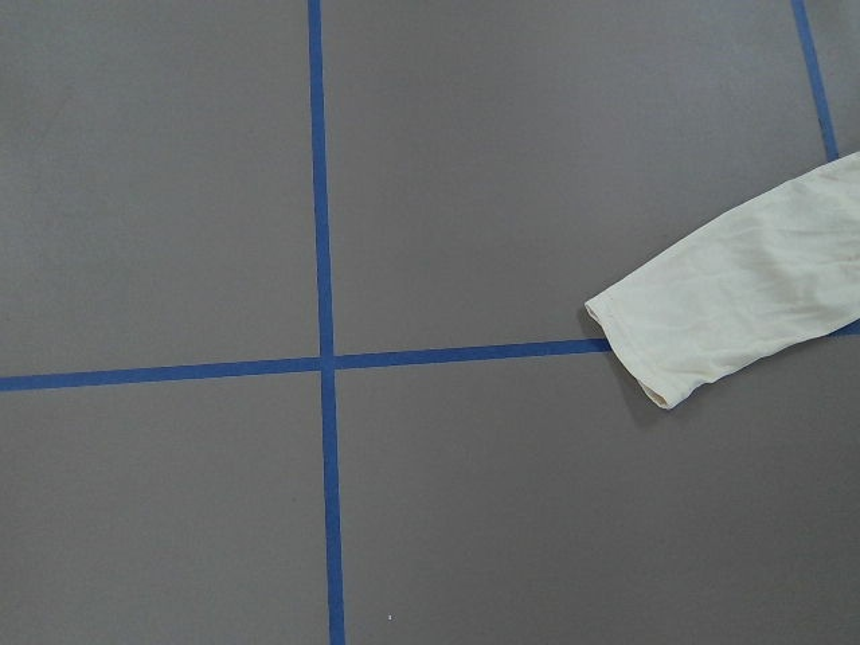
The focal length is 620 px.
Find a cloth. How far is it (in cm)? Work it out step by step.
Pixel: (762, 281)
Edges: (716, 217), (781, 348)
Span in pixels = sqrt((781 - 716)^2 + (348 - 217)^2) = 146 px
Real span: about 10.7 cm
Distance from the camera = focal length * real span / span in pixels = 620 * 10.7 / 146 = 45.4 cm
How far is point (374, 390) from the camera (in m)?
0.438
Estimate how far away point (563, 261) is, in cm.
46.3
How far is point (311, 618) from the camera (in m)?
0.407
